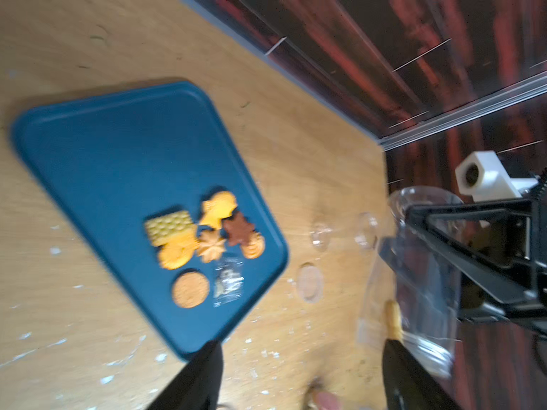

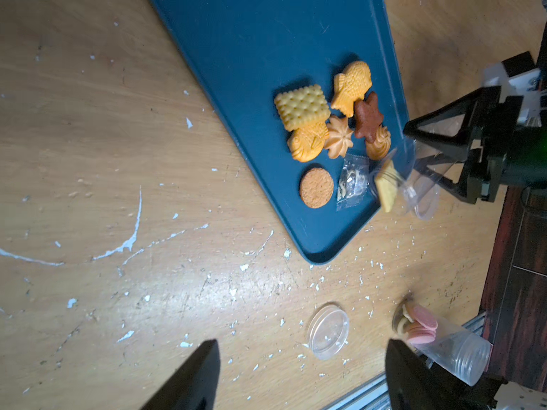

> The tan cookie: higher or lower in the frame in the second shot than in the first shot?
higher
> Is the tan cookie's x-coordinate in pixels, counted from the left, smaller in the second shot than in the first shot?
no
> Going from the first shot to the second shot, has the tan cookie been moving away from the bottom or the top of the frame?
the bottom
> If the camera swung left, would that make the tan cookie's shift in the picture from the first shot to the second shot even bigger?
yes
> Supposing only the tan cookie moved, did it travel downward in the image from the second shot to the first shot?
yes
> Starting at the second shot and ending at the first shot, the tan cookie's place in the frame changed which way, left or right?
left
